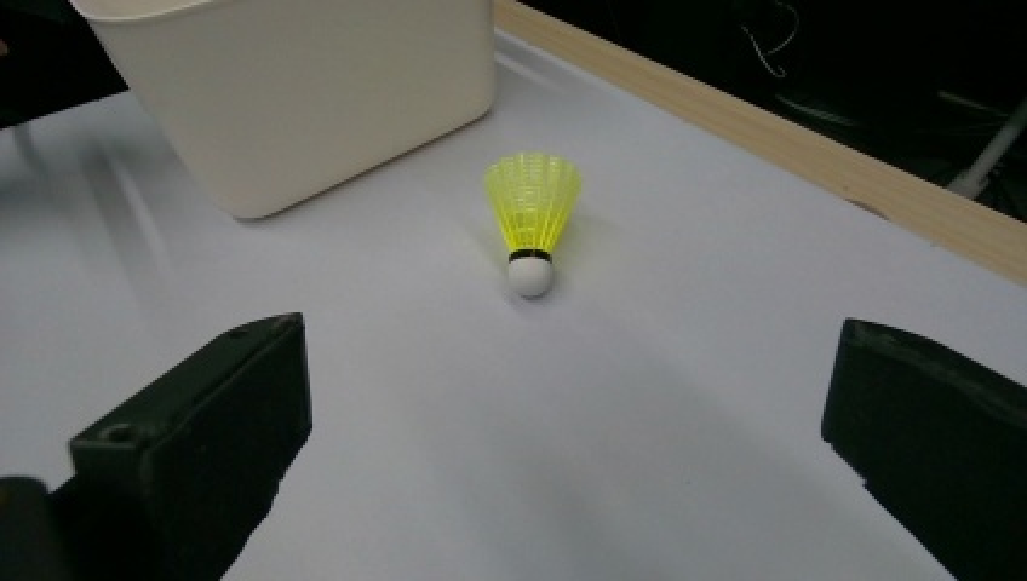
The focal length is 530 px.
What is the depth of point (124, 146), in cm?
45.1
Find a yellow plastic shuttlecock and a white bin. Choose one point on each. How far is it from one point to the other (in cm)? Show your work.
Yellow plastic shuttlecock: pixel (534, 180), depth ≈ 31.6 cm
White bin: pixel (289, 90), depth ≈ 32.7 cm
Difference in the image plane ≈ 16.3 cm
Depth difference = 32.7 − 31.6 = 1.1 cm
Total distance = √(difference in the image plane² + depth difference²) = √(16.3² + 1.1²) = 16.3 cm
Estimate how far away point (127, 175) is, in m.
0.423
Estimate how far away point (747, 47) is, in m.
1.519
